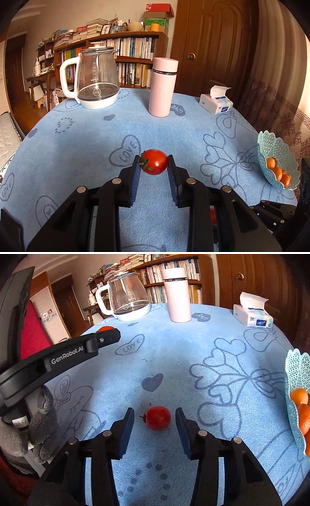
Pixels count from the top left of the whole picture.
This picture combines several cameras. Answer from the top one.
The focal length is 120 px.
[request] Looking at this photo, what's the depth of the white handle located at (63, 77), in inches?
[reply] 10.3 in
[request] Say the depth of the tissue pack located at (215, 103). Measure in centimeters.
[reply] 37.8 cm
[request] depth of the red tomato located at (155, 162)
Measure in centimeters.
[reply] 10.6 cm
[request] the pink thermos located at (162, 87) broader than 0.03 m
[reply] yes
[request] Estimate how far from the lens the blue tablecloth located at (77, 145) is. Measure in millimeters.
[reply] 208 mm
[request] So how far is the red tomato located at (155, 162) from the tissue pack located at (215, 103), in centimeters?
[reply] 36.7 cm
